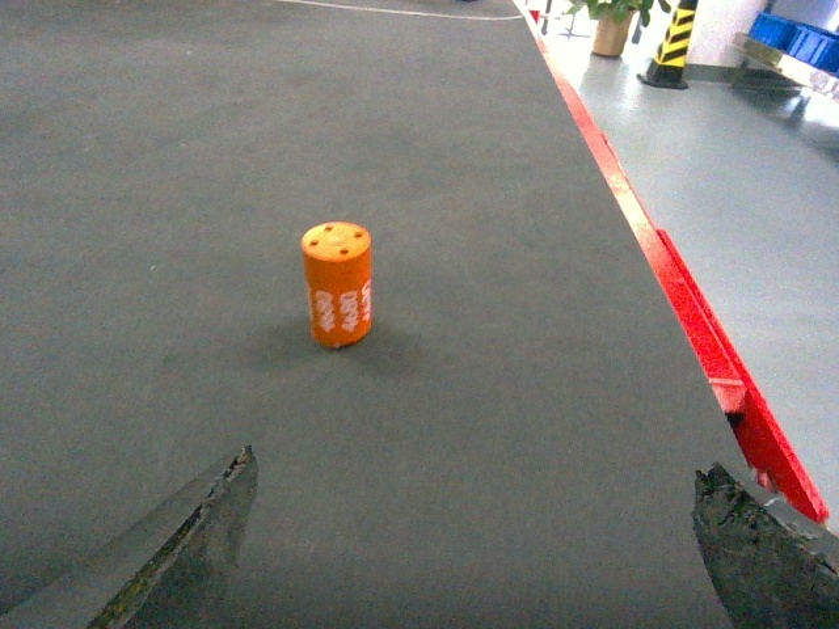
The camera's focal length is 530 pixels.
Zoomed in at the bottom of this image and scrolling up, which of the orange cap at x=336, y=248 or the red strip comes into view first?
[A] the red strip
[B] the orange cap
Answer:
[A]
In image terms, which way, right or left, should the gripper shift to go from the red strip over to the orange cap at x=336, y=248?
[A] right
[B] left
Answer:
[B]
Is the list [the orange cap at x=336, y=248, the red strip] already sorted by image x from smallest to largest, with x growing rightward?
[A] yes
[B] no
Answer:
[A]
